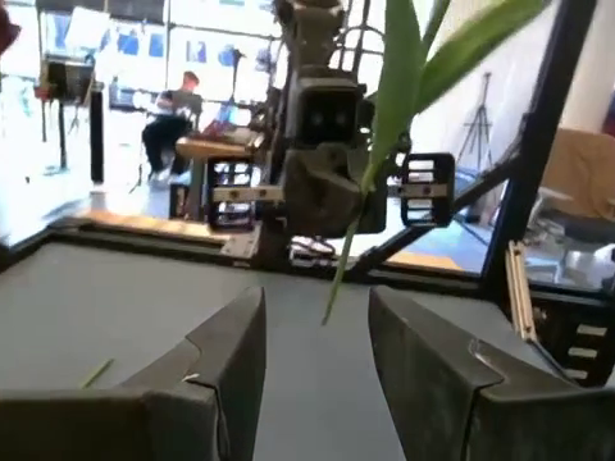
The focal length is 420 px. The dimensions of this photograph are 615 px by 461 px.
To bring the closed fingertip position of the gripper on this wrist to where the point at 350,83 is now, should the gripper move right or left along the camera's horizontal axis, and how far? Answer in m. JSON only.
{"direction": "right", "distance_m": 0.028}

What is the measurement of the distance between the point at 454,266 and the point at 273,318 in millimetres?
401

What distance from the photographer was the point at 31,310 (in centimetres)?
46.2

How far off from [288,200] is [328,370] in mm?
241

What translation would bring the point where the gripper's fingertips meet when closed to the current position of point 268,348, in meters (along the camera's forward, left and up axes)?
(0.361, 0.048, -0.115)

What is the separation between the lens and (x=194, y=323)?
49.5cm

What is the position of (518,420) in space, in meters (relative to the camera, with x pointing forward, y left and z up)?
(0.051, -0.025, -0.023)

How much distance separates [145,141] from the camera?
12.641 ft

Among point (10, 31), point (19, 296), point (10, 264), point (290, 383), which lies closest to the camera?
point (10, 31)

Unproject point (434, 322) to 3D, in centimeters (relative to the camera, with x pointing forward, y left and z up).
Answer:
(8.3, -2.5, -1.8)

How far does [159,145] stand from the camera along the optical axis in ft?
12.85

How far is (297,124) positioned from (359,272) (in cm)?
40.7

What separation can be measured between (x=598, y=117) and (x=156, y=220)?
4.48 m

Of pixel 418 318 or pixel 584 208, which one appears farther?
pixel 584 208

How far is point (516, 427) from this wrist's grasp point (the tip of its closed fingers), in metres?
0.06

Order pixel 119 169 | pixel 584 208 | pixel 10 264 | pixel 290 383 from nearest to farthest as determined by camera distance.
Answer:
1. pixel 290 383
2. pixel 10 264
3. pixel 584 208
4. pixel 119 169

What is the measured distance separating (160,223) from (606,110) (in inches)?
178.03

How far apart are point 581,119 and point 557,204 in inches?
68.21

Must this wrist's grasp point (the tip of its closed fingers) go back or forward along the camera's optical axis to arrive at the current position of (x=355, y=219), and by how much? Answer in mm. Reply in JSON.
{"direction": "forward", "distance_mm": 133}

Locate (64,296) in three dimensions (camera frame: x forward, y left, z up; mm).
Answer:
(503, 308, -84)

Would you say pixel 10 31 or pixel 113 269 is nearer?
pixel 10 31

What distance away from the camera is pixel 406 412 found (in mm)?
83

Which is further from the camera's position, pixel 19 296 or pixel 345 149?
pixel 19 296

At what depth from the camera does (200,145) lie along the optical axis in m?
1.86

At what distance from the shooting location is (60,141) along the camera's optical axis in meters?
4.02

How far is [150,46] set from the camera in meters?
4.05

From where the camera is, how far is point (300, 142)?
31.2 centimetres
